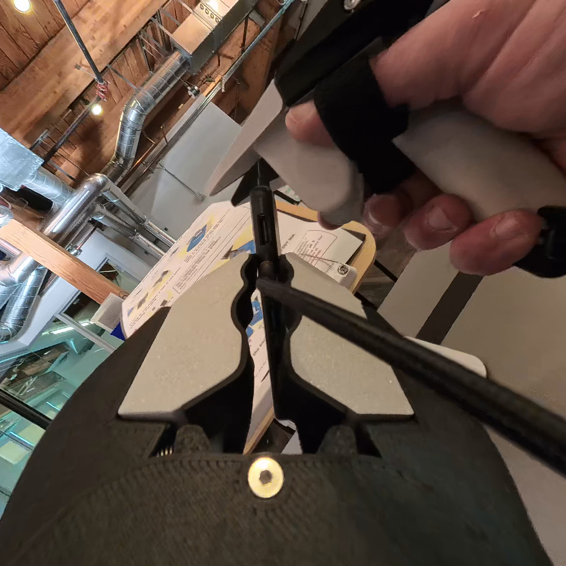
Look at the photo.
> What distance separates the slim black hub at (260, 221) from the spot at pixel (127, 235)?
Roughly 4.402 metres.
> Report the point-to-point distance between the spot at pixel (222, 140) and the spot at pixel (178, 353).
Roughly 5.154 metres.
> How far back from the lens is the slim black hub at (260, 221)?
Roughly 0.139 metres.
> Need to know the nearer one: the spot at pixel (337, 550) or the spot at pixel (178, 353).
The spot at pixel (337, 550).
